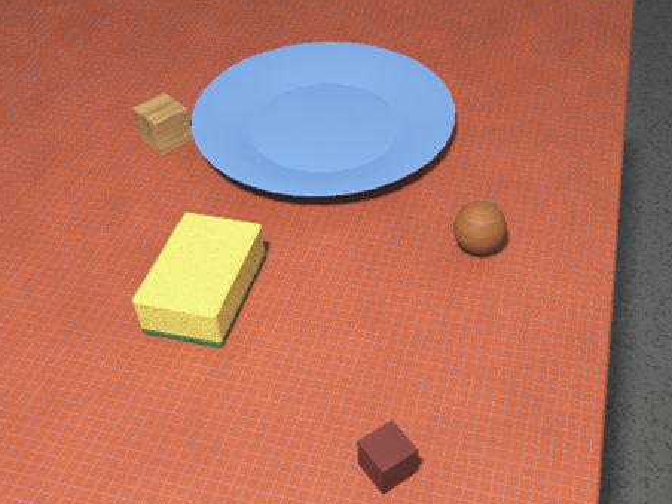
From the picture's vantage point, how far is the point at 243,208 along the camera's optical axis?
70.3 centimetres

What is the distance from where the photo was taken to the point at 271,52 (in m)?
0.844

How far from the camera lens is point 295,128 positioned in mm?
777

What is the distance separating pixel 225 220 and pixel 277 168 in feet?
0.368

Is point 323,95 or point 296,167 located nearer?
point 296,167

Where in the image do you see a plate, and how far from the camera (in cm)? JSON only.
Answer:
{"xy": [323, 119], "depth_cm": 78.5}

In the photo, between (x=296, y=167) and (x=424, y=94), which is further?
(x=424, y=94)

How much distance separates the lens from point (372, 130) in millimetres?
770

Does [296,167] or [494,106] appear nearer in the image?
[296,167]

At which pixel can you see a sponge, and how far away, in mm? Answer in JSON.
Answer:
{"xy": [201, 280], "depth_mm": 590}

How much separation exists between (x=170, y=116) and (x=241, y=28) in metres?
0.224

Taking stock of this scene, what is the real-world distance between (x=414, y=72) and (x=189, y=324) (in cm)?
37.7

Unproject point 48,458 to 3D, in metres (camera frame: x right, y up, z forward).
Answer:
(-0.190, -0.136, 0.533)

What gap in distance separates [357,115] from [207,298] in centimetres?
29.1

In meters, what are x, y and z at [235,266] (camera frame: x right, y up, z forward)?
(-0.074, -0.011, 0.599)

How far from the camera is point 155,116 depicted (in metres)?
0.744

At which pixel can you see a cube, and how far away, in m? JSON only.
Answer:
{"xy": [162, 124], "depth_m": 0.743}

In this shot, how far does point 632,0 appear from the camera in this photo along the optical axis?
3.072ft

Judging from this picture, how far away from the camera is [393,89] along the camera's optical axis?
809 millimetres

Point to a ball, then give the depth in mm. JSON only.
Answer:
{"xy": [480, 226], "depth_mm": 620}

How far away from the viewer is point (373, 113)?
789 millimetres
